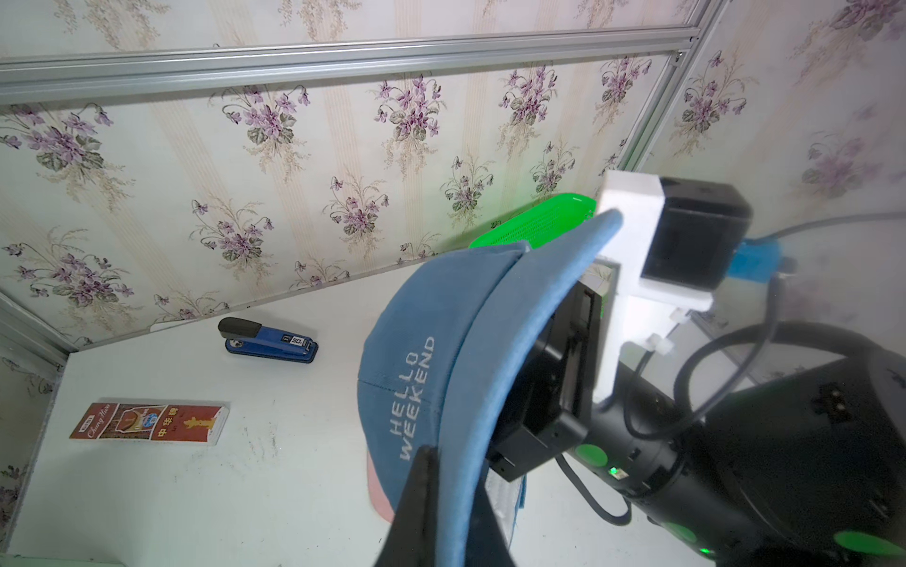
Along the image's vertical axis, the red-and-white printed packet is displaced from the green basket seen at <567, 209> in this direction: down.
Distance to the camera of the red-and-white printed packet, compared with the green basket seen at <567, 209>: closer.
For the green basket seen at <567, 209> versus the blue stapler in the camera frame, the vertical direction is up.
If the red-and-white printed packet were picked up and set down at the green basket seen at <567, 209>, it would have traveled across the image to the right.
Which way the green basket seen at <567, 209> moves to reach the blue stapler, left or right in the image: left.
